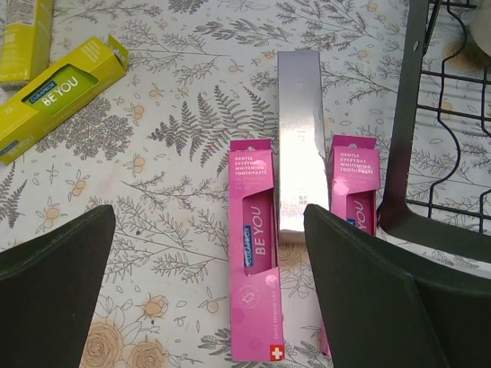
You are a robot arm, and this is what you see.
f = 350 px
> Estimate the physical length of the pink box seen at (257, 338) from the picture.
173 millimeters
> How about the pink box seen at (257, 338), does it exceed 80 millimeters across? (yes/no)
No
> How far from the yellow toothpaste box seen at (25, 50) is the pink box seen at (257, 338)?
357 millimeters
